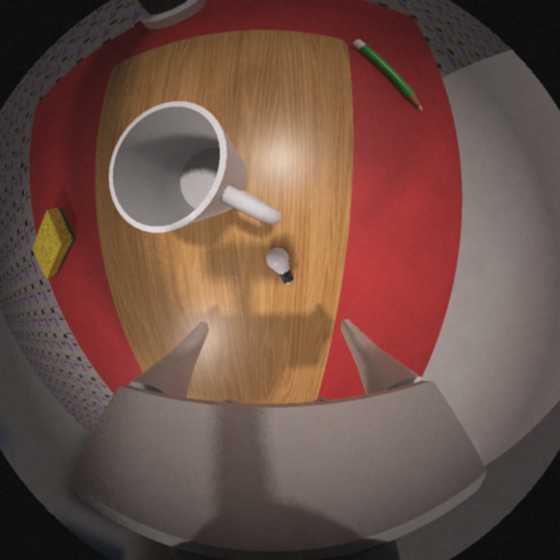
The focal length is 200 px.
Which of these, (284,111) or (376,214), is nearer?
(284,111)

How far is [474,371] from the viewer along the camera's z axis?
0.319m

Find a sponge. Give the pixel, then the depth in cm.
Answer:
(58, 243), 14.3 cm

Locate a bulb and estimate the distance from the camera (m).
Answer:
(280,264), 0.183 m

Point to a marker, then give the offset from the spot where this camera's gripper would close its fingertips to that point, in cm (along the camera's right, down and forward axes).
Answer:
(399,85), offset (13.7, -25.1, -2.2)

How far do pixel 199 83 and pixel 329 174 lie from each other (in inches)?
6.60

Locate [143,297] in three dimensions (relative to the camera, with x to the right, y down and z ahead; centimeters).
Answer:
(-16.6, 2.1, 20.9)

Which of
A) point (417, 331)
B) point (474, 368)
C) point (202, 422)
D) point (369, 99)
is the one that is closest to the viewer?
point (202, 422)

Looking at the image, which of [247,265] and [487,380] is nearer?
[247,265]

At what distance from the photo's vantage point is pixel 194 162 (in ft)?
0.512

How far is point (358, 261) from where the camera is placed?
8.25 inches

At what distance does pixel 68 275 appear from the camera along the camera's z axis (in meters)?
0.189

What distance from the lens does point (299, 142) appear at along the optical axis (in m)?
0.159

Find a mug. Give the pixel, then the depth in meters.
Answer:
[180,171], 0.154 meters

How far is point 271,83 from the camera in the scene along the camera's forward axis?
0.132 meters

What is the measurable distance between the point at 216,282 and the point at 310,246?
0.104 m

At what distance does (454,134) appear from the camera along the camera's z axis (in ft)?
0.485

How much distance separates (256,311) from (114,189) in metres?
0.181

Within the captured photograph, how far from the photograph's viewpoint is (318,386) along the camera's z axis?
282 mm

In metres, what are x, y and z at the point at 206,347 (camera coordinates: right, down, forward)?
(-0.094, 0.087, 0.240)

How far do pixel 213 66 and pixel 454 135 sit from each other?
0.994ft
